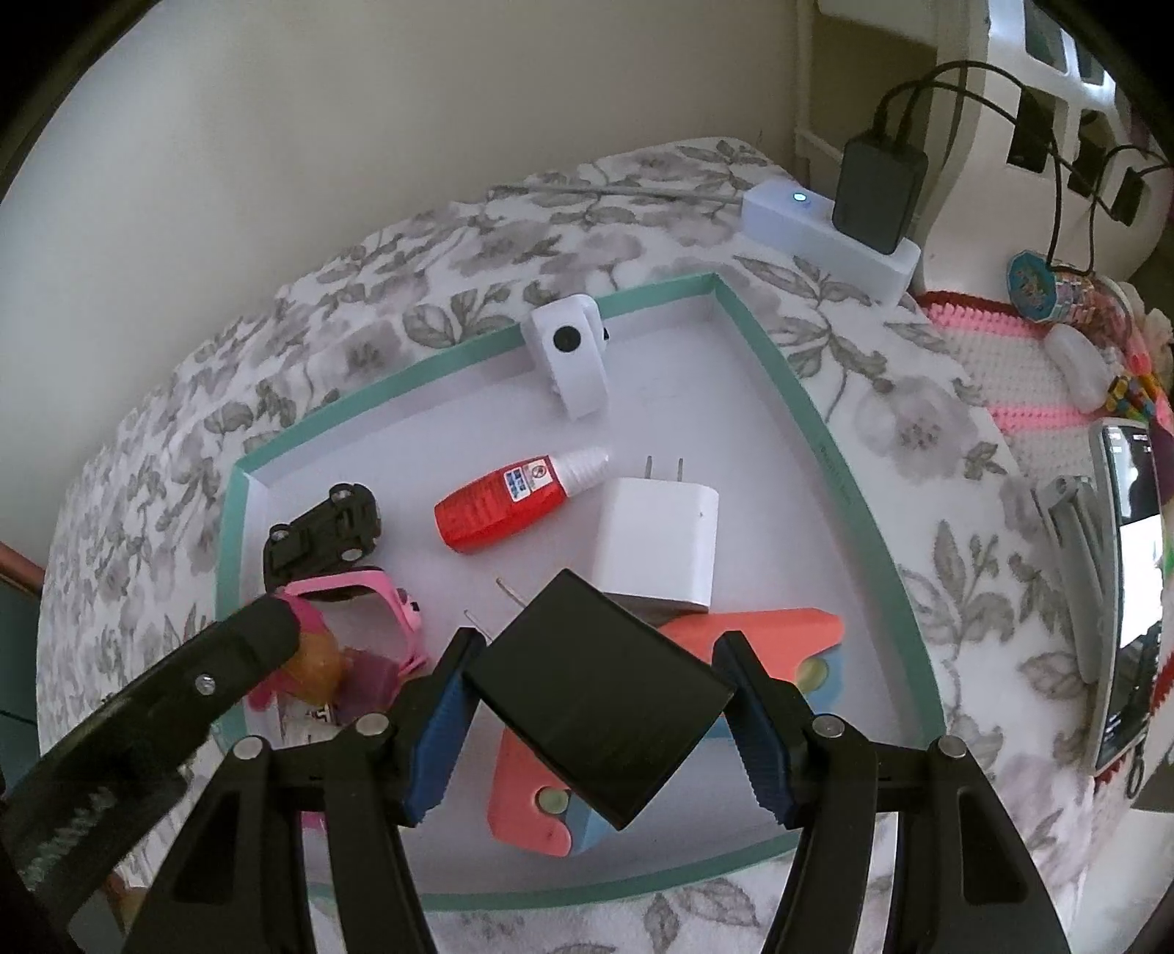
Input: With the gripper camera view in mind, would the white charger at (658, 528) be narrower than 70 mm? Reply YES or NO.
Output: YES
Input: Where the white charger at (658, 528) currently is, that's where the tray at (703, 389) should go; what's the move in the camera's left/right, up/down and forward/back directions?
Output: 29 mm to the left, 62 mm down, 50 mm back
